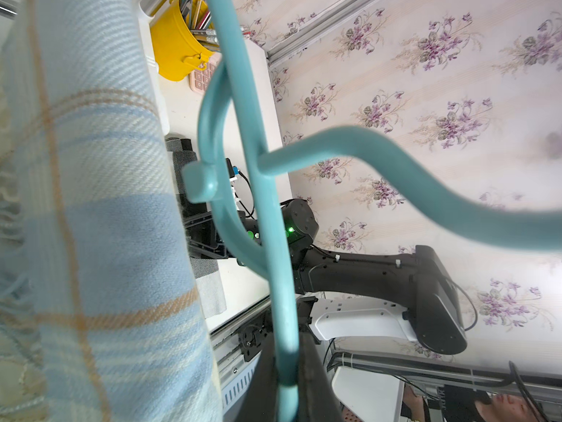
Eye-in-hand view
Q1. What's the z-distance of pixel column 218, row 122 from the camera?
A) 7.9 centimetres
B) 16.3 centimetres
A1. A) 7.9 centimetres

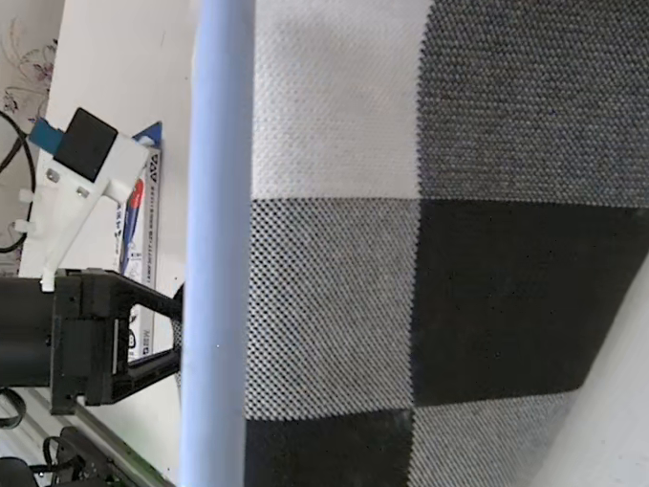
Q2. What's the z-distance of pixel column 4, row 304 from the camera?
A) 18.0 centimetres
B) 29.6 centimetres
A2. B) 29.6 centimetres

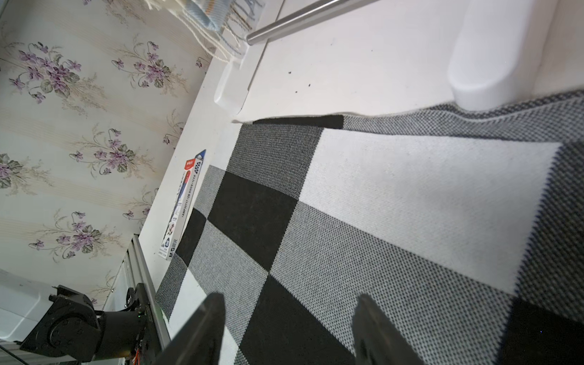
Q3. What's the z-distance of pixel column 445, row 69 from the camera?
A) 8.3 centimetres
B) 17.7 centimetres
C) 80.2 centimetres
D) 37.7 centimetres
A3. B) 17.7 centimetres

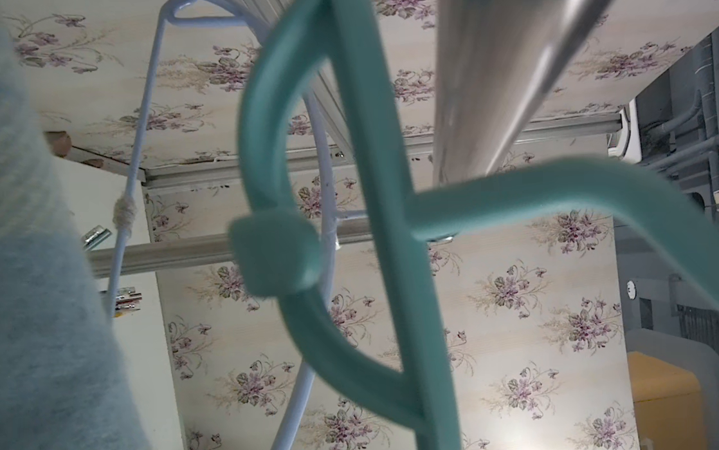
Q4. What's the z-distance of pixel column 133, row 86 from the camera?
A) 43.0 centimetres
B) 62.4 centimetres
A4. B) 62.4 centimetres

